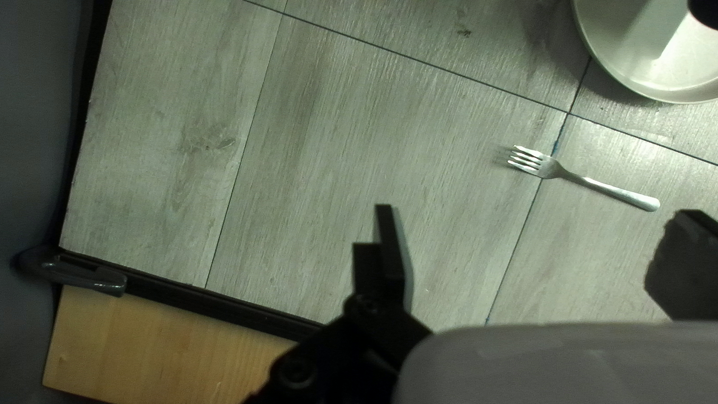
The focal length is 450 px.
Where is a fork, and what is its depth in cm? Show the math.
Location: (534, 162)
Endpoints: (511, 154), (657, 209)
Span in the image = sqrt((657 - 511)^2 + (209 - 154)^2) = 156 px
Physical span: about 17.3 cm
Depth = focal length * physical span / span in the image = 450 * 17.3 / 156 = 49.9 cm
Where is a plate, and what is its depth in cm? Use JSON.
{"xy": [677, 60], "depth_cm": 46.1}
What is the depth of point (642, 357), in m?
0.075
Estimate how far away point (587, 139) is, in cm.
47.1
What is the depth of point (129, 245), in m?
0.472
